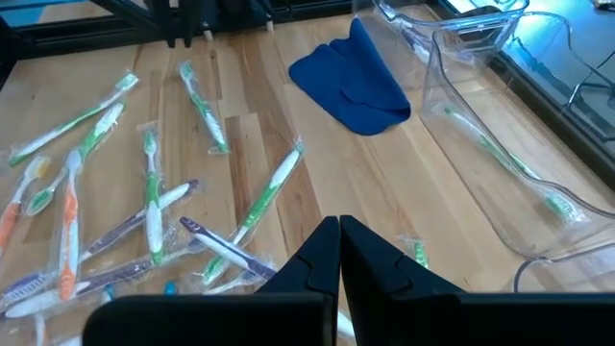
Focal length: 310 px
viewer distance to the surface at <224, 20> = 52.4 centimetres.
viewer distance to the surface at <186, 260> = 29.1 centimetres.
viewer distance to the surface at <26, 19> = 52.4 centimetres.
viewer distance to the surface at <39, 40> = 49.3 centimetres.
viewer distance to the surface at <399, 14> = 39.0 centimetres.
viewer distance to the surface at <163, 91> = 44.4 centimetres.
